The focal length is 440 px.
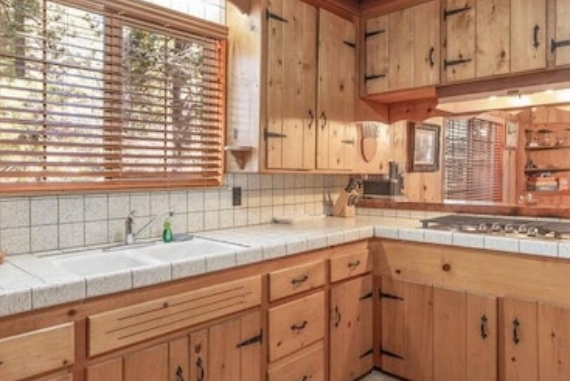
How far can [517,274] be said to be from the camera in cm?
219

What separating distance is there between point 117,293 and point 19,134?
0.81 m

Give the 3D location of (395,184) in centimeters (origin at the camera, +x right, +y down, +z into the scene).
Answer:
(82, -5, 331)

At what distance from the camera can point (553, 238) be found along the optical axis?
2136 mm

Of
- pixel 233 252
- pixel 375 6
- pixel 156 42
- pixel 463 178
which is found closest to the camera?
pixel 233 252

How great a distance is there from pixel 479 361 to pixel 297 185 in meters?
1.50

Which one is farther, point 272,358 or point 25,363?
point 272,358

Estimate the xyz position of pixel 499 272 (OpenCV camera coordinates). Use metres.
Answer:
(1.07, 0.41, 2.24)

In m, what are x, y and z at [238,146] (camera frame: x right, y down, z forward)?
(-0.26, -0.24, 2.44)

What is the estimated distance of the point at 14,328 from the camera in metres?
1.24

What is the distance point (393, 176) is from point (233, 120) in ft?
4.65

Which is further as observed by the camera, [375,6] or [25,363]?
[375,6]

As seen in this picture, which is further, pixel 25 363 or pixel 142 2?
pixel 142 2

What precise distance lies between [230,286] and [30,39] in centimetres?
130

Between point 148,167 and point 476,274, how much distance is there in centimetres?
176

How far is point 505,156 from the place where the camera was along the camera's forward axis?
3761 millimetres

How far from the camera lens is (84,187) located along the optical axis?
193 centimetres

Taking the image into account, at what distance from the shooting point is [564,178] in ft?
10.8

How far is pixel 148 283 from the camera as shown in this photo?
1530 millimetres

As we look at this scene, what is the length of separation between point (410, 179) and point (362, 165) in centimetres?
51

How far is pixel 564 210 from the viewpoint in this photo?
2526mm

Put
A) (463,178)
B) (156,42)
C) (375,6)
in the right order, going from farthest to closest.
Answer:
(463,178)
(375,6)
(156,42)

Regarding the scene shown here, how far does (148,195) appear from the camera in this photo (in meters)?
2.22
